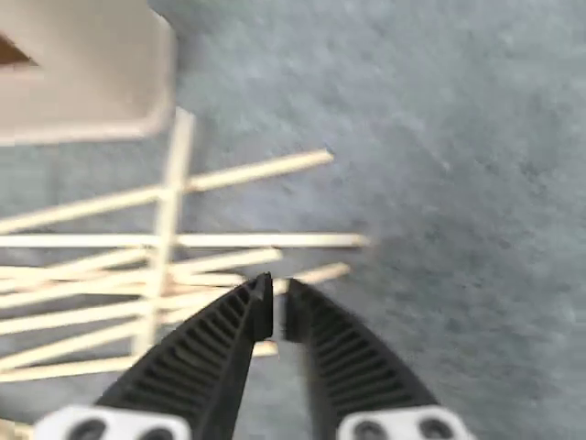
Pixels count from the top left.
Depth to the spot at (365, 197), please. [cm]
20.0
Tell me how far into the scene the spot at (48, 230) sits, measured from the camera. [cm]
21.1
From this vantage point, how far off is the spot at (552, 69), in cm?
20.5
